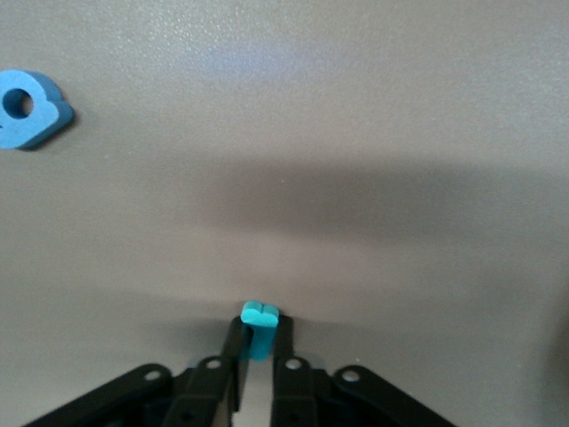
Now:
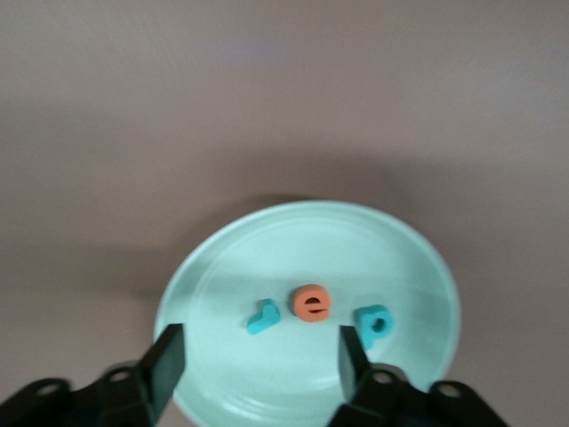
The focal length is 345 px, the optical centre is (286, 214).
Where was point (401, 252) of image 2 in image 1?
out of view
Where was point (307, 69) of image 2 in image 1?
out of view
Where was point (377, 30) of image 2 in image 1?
out of view
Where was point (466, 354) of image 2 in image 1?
out of view
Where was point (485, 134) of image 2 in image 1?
out of view
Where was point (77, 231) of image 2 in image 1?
[506, 207]
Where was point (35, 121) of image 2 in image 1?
[508, 20]
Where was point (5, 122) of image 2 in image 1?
[462, 21]
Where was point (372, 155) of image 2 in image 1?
out of view
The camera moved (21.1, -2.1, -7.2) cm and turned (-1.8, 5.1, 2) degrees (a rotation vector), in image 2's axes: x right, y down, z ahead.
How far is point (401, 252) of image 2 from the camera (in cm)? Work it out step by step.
In image 1: out of view, so can't triangulate
Depth ~ 22.9 cm
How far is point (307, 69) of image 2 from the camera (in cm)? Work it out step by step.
In image 1: out of view, so can't triangulate
Depth ~ 19.9 cm
